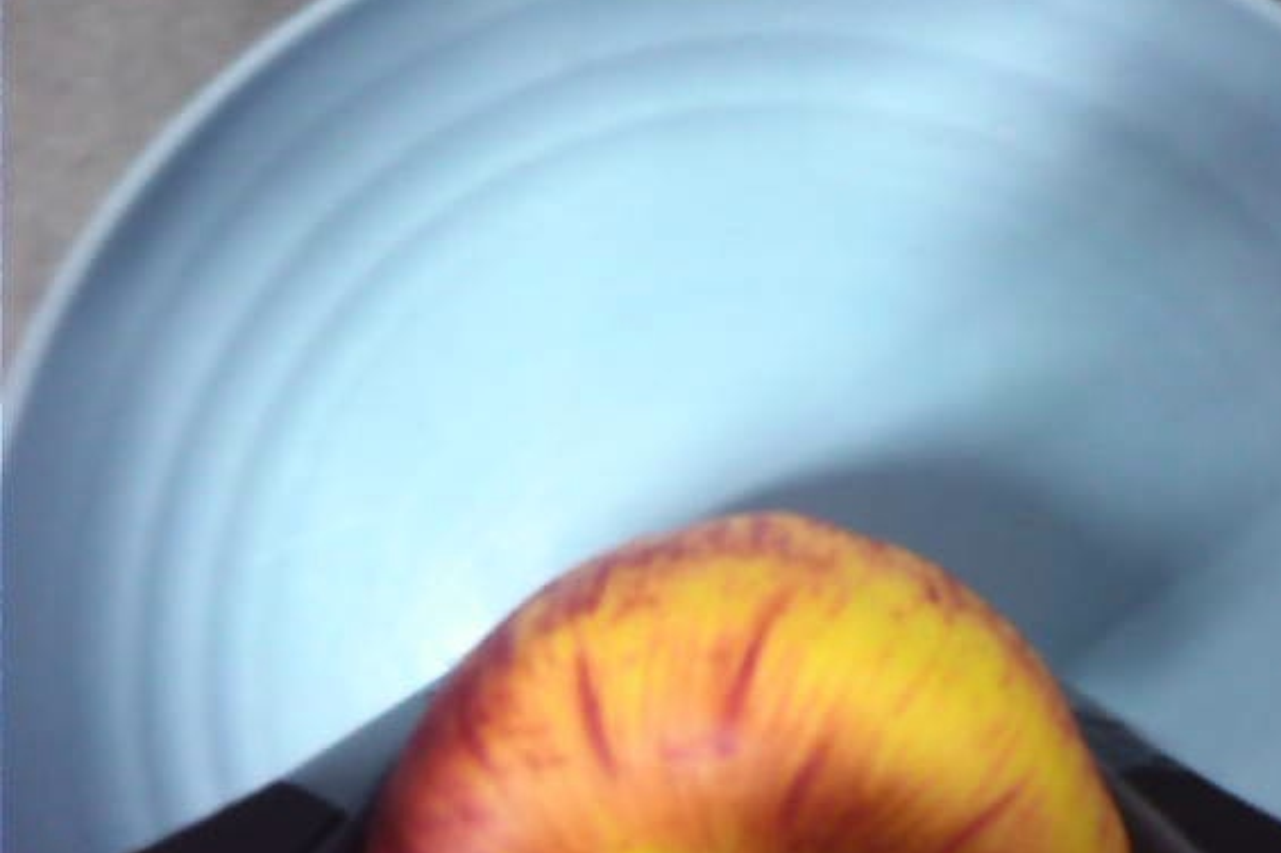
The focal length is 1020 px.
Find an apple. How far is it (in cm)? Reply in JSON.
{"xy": [758, 733], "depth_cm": 7.5}
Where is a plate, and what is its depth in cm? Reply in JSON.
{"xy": [1021, 266], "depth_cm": 12.8}
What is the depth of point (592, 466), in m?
0.14
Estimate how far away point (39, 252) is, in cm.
14.7
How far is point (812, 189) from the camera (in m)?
0.13
